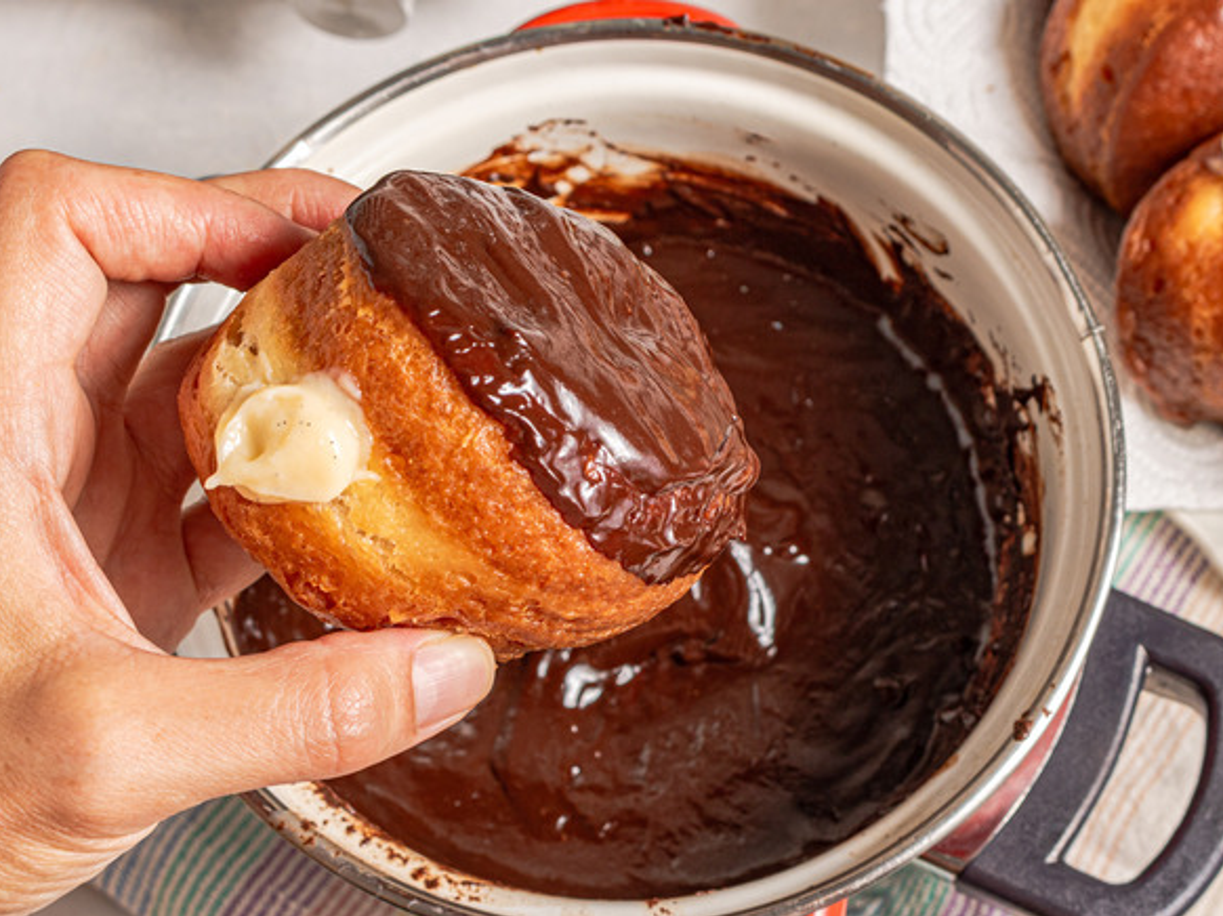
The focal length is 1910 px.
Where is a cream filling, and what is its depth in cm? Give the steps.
Pixel: (293, 442)
Edges: (217, 456), (366, 427)
Apparent size = √((366 − 217)² + (456 − 427)²) = 152 px
True size ≈ 2.1 cm
Distance from the camera = focal length × true size / apparent size = 1910 × 2.1 / 152 = 26.4 cm
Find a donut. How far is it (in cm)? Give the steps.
Pixel: (469, 421)
Edges: (196, 362), (751, 484)
Apparent size = √((751 − 196)² + (484 − 362)²) = 568 px
True size ≈ 8.2 cm
Distance from the camera = focal length × true size / apparent size = 1910 × 8.2 / 568 = 27.6 cm
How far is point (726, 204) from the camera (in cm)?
39.0
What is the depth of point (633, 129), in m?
0.376
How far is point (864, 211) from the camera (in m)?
0.377
